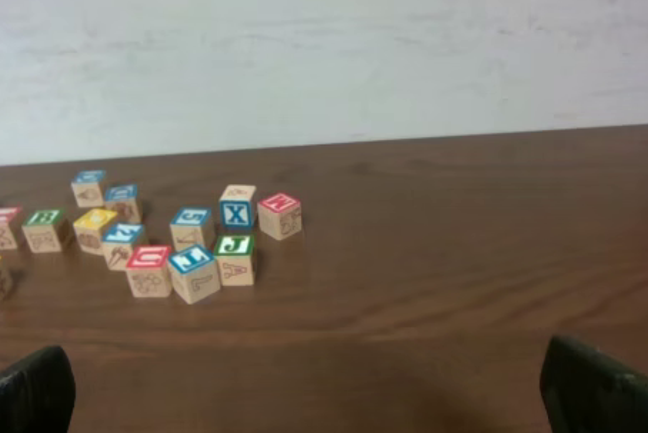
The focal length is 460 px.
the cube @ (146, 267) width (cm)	3.4
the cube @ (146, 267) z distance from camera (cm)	35.9
